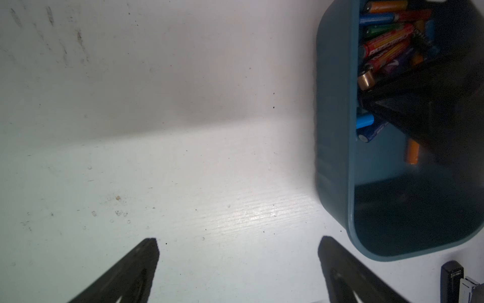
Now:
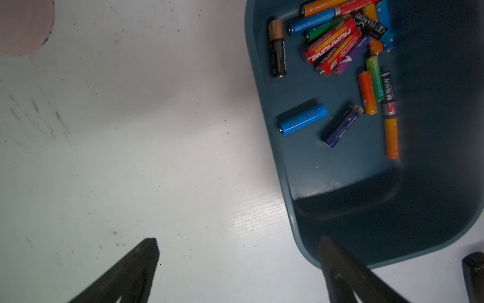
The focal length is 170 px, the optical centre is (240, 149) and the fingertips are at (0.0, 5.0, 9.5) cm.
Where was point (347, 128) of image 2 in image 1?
[384, 126]
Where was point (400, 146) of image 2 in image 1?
[420, 153]
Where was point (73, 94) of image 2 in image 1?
[107, 17]
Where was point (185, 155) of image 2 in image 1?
[224, 121]
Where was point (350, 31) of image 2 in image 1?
[406, 37]
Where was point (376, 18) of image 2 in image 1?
[425, 33]
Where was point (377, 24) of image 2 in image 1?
[426, 38]
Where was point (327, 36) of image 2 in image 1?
[387, 36]
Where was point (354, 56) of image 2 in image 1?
[400, 62]
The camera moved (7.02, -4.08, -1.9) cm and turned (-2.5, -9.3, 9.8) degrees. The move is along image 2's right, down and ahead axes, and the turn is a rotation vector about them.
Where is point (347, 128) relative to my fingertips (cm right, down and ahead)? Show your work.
In image 1: (384, 126)
Lens distortion: small
With the camera's turn undone = (384, 126) rotated by (2.5, 9.3, -9.8) degrees = (433, 82)
Parallax in x = 433 − 347 = 86 px
Pixels from centre = 433 − 240 = 193 px
Depth = (focal length × move right − pixels from centre × move ahead) / parallax = (170 × 7.02 − 193 × (-1.9)) / 86 = (1193.4 − (-366.7)) / 86 = 1560.1 / 86 = 18.1 cm
Right of the camera ≈ 11.5 cm
Down from the camera ≈ -2.1 cm
Offset = (right, down, depth) − fingertips = (11.5, -2.1, 18.1) − (0.0, 5.0, 9.5) = (11.5, -7.1, 8.6) cm
Would the fingertips close on that exact spot? no
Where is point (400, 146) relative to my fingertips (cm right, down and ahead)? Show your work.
In image 1: (420, 153)
Lens distortion: small
With the camera's turn undone = (420, 153) rotated by (2.5, 9.3, -9.8) degrees = (489, 105)
Parallax in x = 489 − 400 = 89 px
Pixels from centre = 489 − 240 = 249 px
Depth = (focal length × move right − pixels from centre × move ahead) / parallax = (170 × 7.02 − 249 × (-1.9)) / 89 = (1193.4 − (-473.1)) / 89 = 1666.5 / 89 = 18.7 cm
Right of the camera ≈ 17.8 cm
Down from the camera ≈ -0.3 cm
Offset = (right, down, depth) − fingertips = (17.8, -0.3, 18.7) − (0.0, 5.0, 9.5) = (17.8, -5.3, 9.2) cm
Would the fingertips close on that exact spot? no
